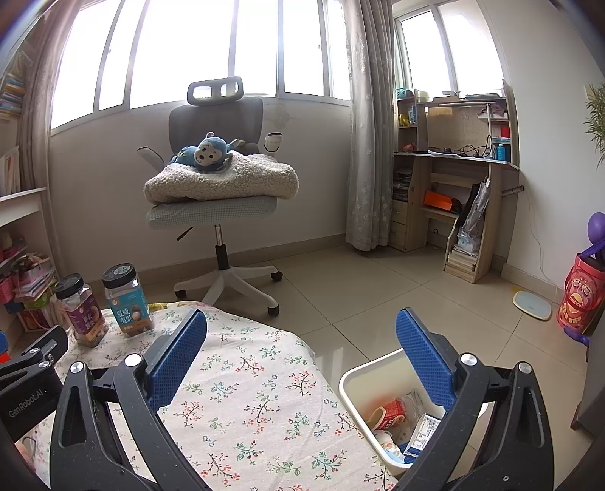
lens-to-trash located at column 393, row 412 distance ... 37.9 cm
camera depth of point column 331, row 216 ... 167.7 cm
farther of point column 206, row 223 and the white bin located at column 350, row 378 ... Point column 206, row 223
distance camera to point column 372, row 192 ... 140.7 cm
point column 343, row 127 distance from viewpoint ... 151.5 cm
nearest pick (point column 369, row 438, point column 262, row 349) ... Point column 369, row 438
